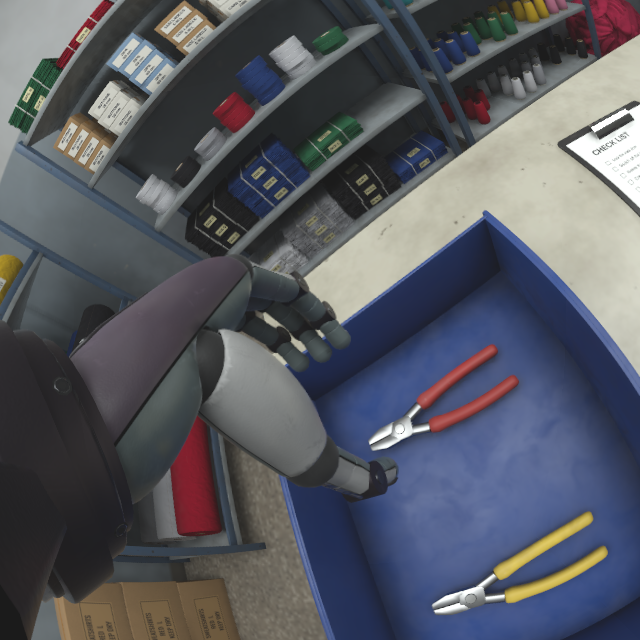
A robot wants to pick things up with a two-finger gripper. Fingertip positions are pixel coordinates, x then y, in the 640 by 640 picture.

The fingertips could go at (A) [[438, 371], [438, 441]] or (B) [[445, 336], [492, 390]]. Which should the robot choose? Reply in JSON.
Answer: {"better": "A", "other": "finger_hits_object"}

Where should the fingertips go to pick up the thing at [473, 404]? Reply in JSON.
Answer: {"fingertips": [[425, 382], [454, 437]]}

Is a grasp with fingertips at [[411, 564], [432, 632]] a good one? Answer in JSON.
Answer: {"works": false, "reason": "misses"}

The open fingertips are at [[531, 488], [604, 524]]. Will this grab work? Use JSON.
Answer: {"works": false, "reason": "slips"}

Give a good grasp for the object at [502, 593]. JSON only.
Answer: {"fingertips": [[504, 547], [527, 604]]}

